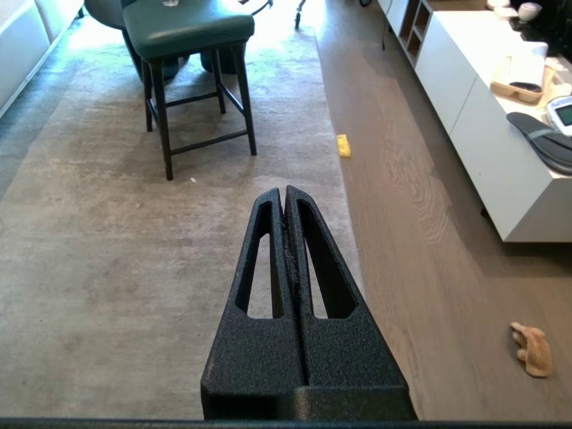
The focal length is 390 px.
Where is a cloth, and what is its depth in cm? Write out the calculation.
Location: (531, 349)
Edges: (527, 326), (539, 377)
Size in pixels = √((539 − 527)² + (377 − 326)²) = 52 px
Real size ≈ 14.0 cm
Distance = focal length × real size ÷ size in pixels = 390 × 14.0 ÷ 52 = 105.0 cm
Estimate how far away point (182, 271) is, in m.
1.34
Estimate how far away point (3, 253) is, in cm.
139.3
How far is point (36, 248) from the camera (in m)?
1.41
